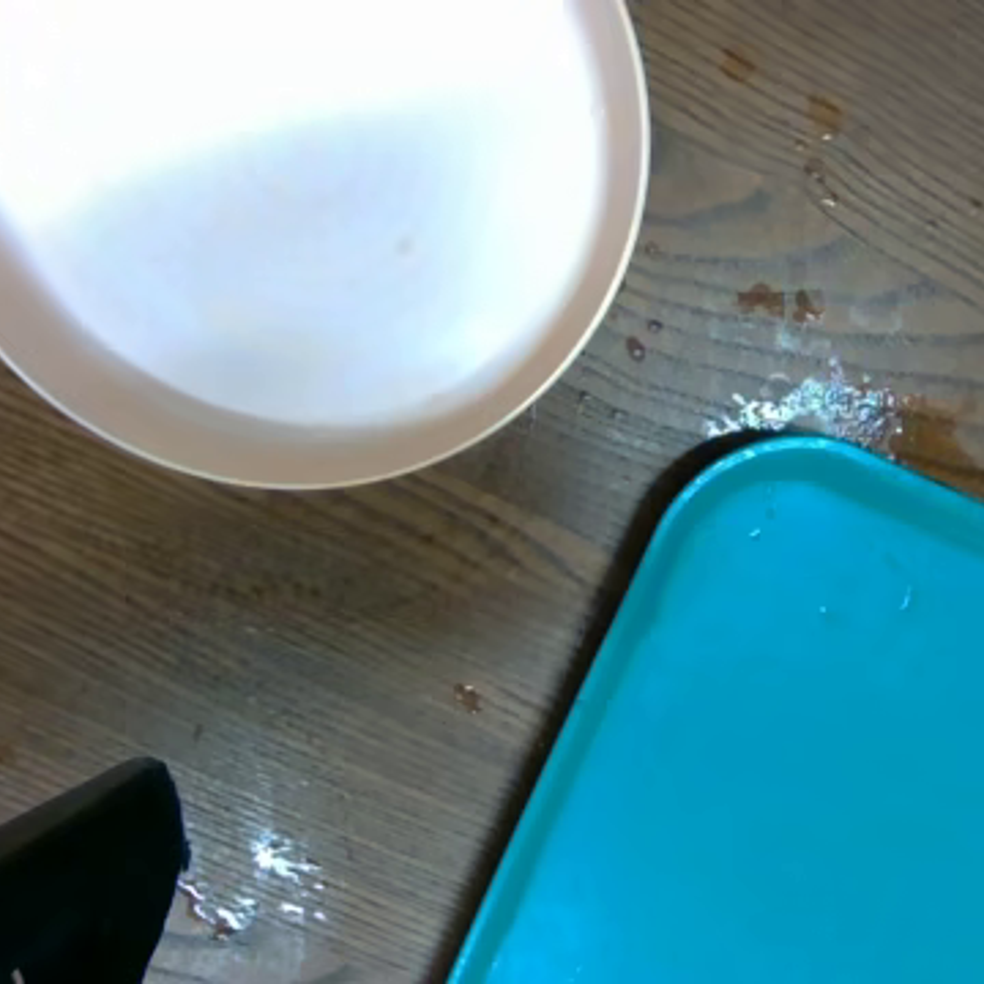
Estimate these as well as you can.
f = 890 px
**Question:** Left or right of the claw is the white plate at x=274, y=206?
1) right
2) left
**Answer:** 2

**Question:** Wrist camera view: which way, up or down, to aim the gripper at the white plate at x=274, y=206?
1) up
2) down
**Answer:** 1

